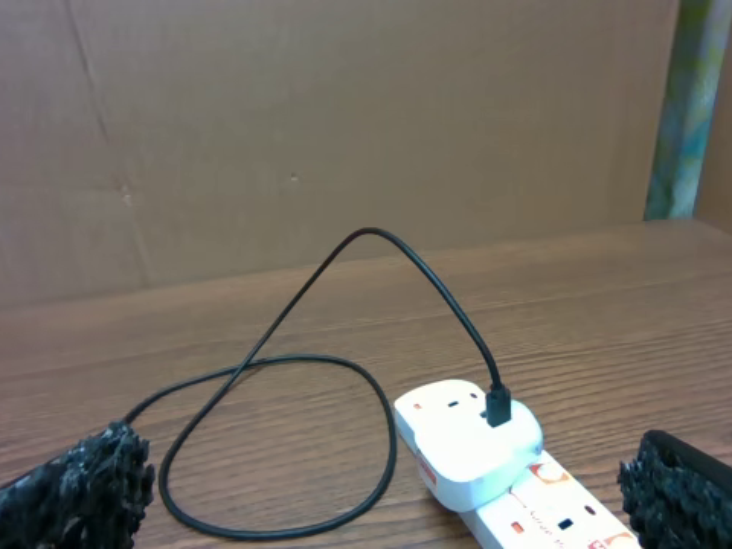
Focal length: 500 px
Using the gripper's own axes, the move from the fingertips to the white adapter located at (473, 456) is 40 millimetres to the right, 129 millimetres down and 128 millimetres forward.
